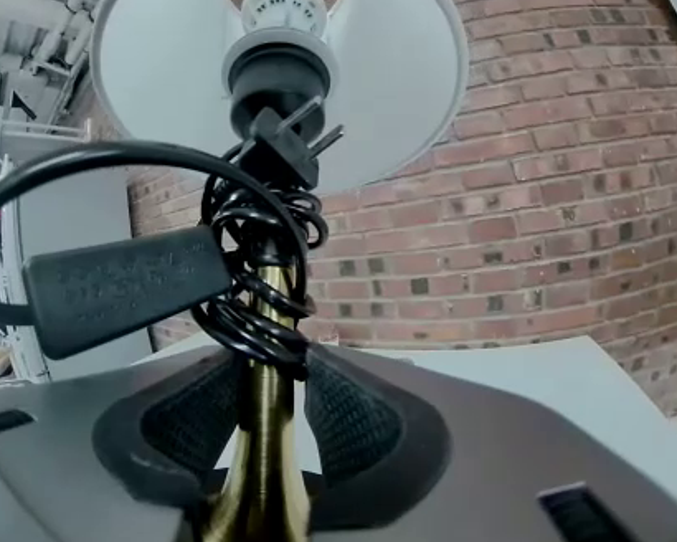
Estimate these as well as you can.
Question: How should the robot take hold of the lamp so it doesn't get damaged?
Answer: Grip it gently but firmly by the brass stem, taking care not to pinch the cord or knock the shade.

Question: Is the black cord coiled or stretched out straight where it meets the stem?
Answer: Coiled

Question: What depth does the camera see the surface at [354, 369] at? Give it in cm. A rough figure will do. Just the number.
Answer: 9

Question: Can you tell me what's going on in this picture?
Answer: A gripper's two padded fingers are around the brass stem of a lamp with a pale shade and a black cord wrapped around it, in front of a brick wall.

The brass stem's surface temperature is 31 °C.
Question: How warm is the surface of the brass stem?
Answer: The surface of the brass stem is at 31 °C.

